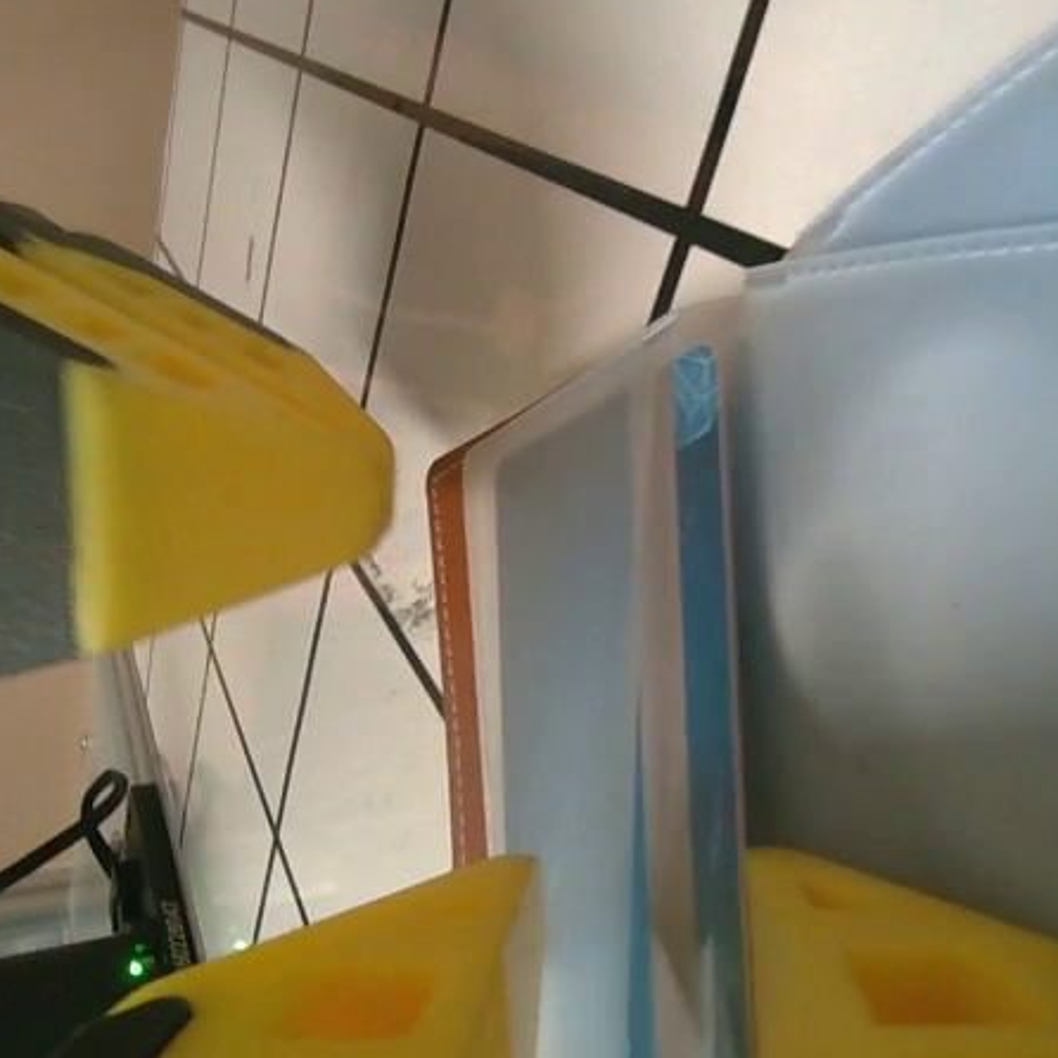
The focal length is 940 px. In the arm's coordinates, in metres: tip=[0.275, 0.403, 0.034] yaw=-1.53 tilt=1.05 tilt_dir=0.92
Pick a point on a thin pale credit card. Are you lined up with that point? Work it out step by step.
Thin pale credit card: pixel (672, 691)
Where the gripper would land if it went straight down: (674, 895)
Offset right in the picture: about -0.002 m
Offset up in the picture: about 0.021 m
Picture right, in the arm's axes = (cos(yaw), sin(yaw)) = (cos(-1.53), sin(-1.53)) = (0.041, -0.999)
Picture up, in the arm's axes = (-sin(yaw), cos(yaw)) = (0.999, 0.041)
Move = offset right * picture right + offset up * picture up = -0.002 * (0.041, -0.999) + 0.021 * (0.999, 0.041) = (0.021, 0.003) m
New position = tip + move = (0.275, 0.403) + (0.021, 0.003) = (0.296, 0.406) m
Length of the move = sqrt(0.021^2 + 0.003^2) = 0.021 m
Lined up (within 0.02 m)? 0.021 >= 0.02, so no
